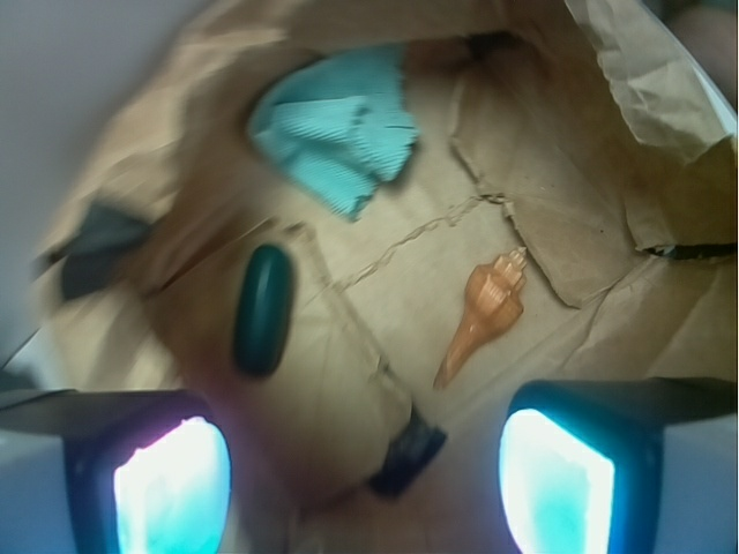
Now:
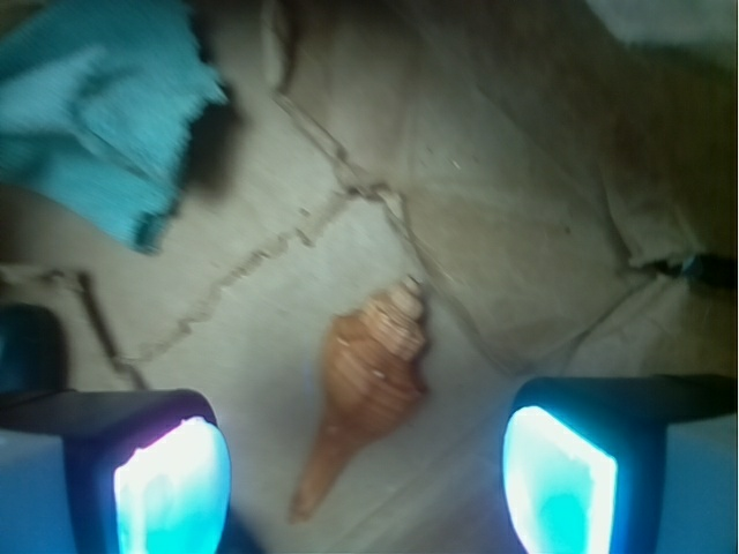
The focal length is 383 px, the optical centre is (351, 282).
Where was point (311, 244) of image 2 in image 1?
[453, 225]
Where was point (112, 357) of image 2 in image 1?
[325, 282]
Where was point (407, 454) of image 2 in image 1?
[505, 351]
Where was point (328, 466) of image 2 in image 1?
[464, 352]
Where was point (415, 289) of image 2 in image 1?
[524, 253]
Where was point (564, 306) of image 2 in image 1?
[599, 272]
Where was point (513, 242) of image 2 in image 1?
[572, 235]
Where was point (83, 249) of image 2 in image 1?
[307, 214]
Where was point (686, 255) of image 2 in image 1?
[666, 246]
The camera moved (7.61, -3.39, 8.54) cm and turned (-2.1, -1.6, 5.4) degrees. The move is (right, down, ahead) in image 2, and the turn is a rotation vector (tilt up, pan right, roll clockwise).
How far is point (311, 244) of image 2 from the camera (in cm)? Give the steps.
Same point in image 1: (453, 225)
Lens distortion: small
Without the rotation = (453, 225) rotated by (2.1, 1.6, -5.4) degrees = (459, 200)
Parallax in x = 459 − 311 = 148 px
Pixels from centre = 459 − 351 = 108 px
Depth = (focal length × move right − pixels from centre × move ahead) / parallax = (383 × 7.61 − 108 × 8.54) / 148 = (2914.63 − 922.32) / 148 = 1992.31 / 148 = 13.5 cm
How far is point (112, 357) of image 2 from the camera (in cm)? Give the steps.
Same point in image 1: (325, 282)
Lens distortion: too large to triangulate
Depth ≈ 13.3 cm
